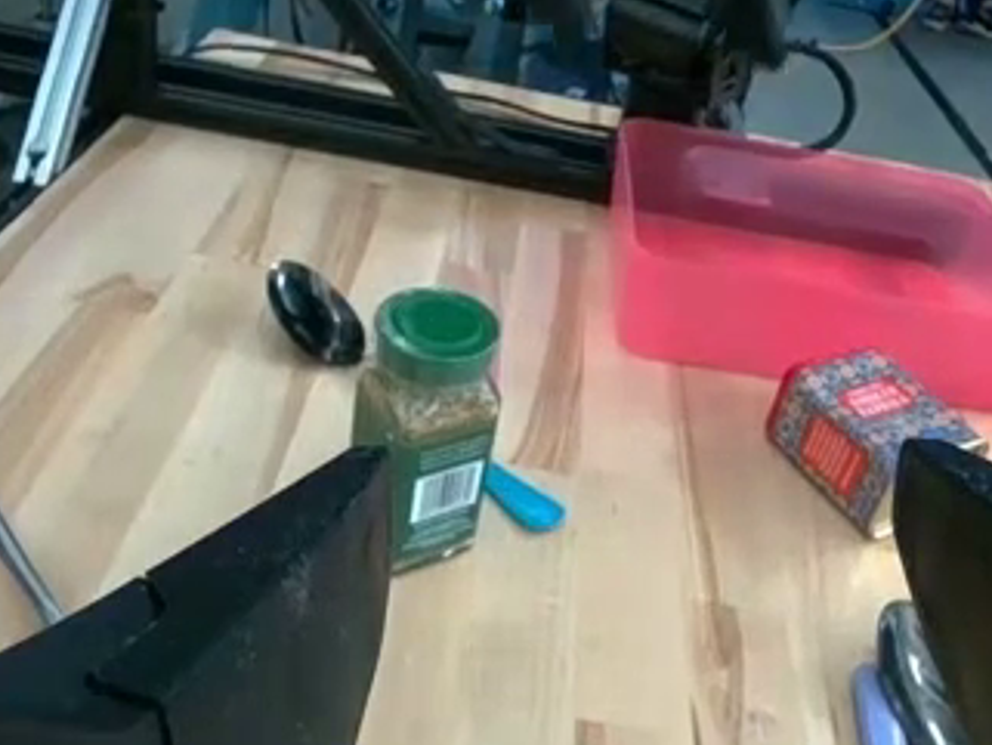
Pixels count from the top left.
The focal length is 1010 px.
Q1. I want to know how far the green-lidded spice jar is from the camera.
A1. 34.7 cm

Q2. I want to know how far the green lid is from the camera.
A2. 36.5 cm

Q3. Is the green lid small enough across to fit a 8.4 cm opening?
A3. yep

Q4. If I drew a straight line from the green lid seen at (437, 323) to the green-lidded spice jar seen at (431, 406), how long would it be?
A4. 3.4 cm

